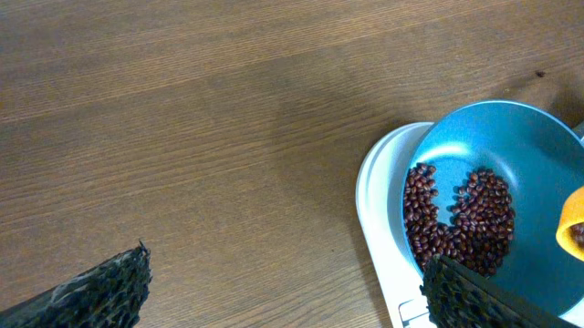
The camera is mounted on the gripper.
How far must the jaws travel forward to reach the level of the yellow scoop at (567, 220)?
4.9 cm.
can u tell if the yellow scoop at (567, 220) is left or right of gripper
Right.
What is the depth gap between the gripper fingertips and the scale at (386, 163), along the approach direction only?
18.2 cm.
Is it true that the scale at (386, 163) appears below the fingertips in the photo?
Nope.
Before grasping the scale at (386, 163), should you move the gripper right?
Yep.
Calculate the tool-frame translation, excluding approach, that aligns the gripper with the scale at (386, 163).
8.9 cm to the right, 5.0 cm down.
